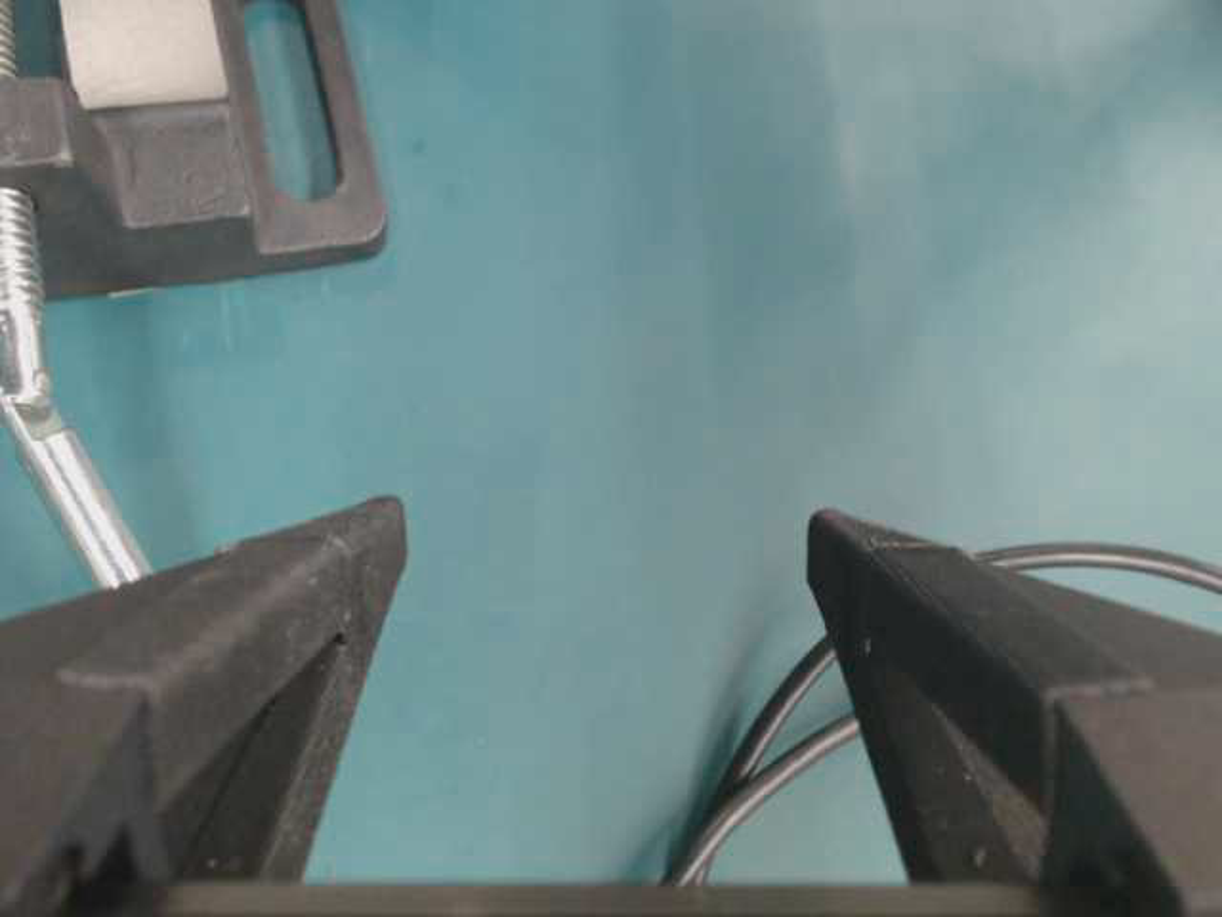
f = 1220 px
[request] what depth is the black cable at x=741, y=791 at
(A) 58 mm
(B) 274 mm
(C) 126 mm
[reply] B
